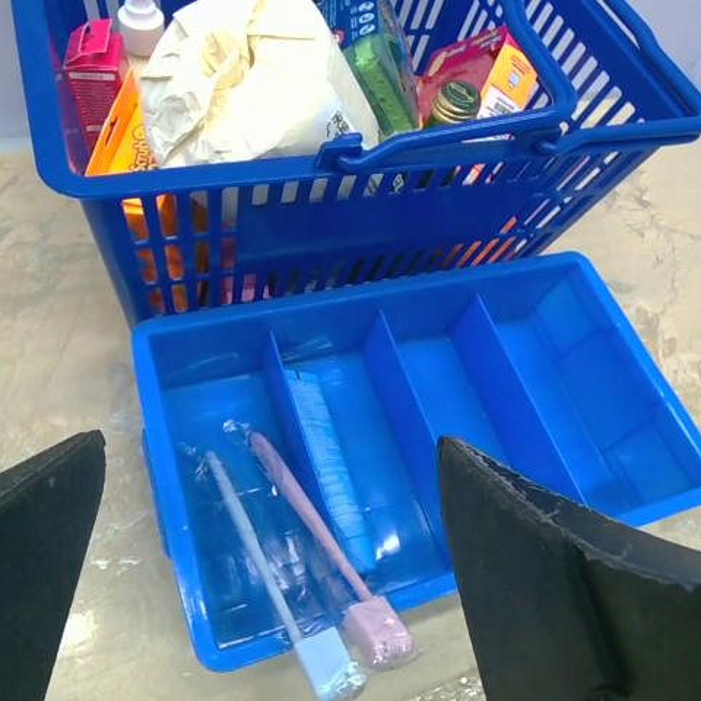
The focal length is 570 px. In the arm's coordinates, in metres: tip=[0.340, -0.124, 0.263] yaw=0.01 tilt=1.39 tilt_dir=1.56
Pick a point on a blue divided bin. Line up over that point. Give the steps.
Blue divided bin: at (614, 437)
Going straight down, the gripper lands at: (229, 595)
Gap right in the image ≈ 0.286 m
Gap up in the image ≈ 0.115 m
Image right, in the arm's axes = (cos(yaw), sin(yaw)) = (cos(0.01), sin(0.01)) = (1.000, 0.010)
Image up, in the arm's axes = (-sin(yaw), cos(yaw)) = (-0.010, 1.000)
Move = gap right × image right + gap up × image up = 0.286 × (1.000, 0.010) + 0.115 × (-0.010, 1.000) = (0.285, 0.118) m
New position = tip + move = (0.340, -0.124) + (0.285, 0.118) = (0.625, -0.006) m
Distance to move = √(0.285² + 0.118²) = 0.308 m
Already lined up (within 0.02 m)? 0.308 ≥ 0.02, so no
